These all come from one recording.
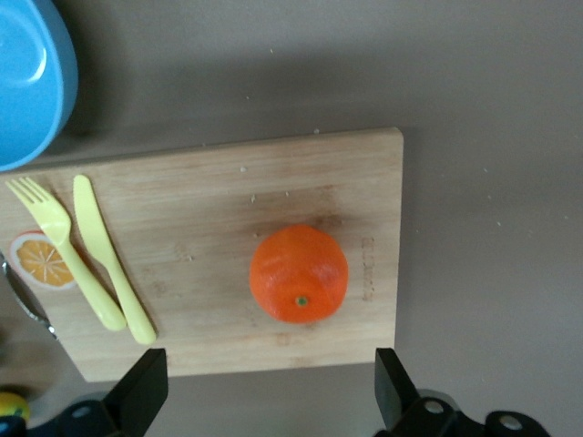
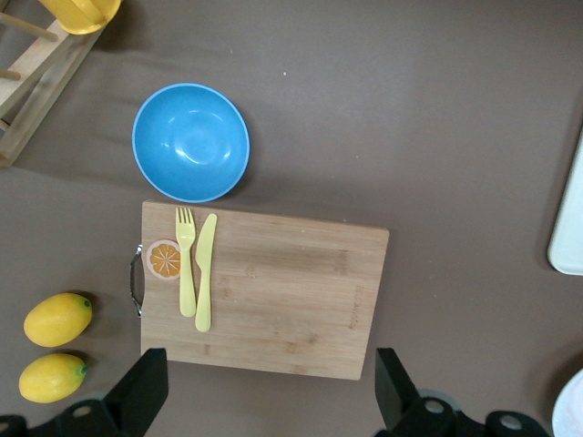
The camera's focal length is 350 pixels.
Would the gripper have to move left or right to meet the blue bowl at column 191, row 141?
left
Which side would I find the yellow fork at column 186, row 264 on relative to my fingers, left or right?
left
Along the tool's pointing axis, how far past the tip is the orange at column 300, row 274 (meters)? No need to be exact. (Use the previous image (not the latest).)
0.07
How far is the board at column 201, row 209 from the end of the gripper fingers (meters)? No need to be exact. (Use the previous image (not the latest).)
0.14
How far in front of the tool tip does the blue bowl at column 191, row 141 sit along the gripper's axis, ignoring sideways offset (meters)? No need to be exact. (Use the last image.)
0.29
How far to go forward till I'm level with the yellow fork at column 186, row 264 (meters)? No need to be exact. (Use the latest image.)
0.31
